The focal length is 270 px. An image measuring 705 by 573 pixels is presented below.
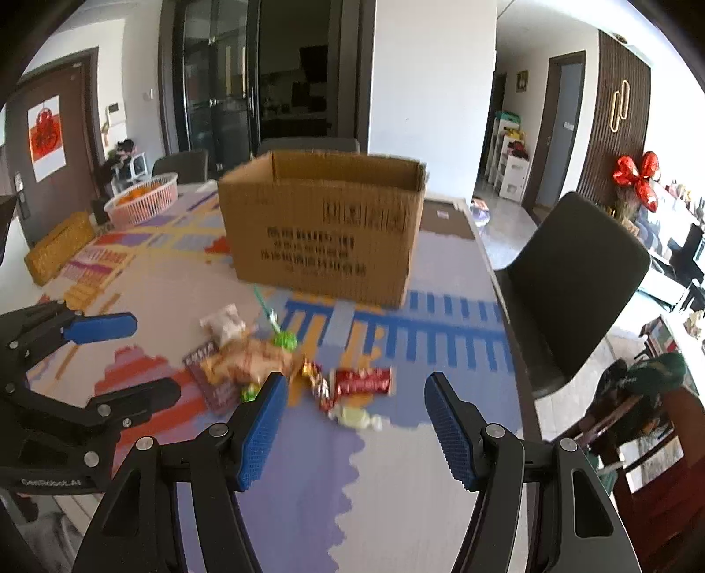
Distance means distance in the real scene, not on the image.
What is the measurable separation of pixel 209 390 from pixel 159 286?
0.788ft

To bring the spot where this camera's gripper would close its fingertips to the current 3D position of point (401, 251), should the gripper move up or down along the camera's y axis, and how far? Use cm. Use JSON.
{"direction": "up", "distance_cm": 8.9}

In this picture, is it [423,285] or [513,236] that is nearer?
[423,285]

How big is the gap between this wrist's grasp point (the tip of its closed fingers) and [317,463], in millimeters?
120

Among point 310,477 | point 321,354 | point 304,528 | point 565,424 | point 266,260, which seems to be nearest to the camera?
point 304,528

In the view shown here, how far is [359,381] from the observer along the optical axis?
23.6cm

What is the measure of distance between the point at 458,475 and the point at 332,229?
246 millimetres

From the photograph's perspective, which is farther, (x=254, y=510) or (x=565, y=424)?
(x=565, y=424)

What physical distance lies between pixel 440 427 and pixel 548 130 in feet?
12.187

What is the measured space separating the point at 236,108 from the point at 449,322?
1.850 m

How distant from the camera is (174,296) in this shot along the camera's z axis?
13.14 inches

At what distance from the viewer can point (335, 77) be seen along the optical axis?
1190 millimetres

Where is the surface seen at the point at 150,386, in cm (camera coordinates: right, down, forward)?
(-10.3, 4.1, 10.3)

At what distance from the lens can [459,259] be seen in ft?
1.395

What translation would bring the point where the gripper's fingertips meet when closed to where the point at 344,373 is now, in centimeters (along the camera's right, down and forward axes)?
(-1.2, 2.8, 11.3)

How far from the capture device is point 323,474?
187 millimetres

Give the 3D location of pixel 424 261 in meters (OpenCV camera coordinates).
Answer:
(0.107, -0.067, 0.415)

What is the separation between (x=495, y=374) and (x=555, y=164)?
3434 mm

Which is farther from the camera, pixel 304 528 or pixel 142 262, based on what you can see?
pixel 142 262

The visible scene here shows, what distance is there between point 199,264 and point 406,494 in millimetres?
430

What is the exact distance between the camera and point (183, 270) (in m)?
0.381

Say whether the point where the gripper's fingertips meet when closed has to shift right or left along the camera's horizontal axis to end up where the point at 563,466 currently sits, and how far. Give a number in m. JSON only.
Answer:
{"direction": "right", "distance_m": 0.059}

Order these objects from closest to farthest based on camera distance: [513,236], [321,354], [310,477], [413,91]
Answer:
[310,477] → [321,354] → [413,91] → [513,236]

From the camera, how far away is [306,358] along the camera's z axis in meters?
0.268

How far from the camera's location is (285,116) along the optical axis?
2856mm

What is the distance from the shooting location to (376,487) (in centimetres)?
18.1

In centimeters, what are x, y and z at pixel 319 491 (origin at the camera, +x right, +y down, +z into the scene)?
(-2.9, 14.8, 17.6)
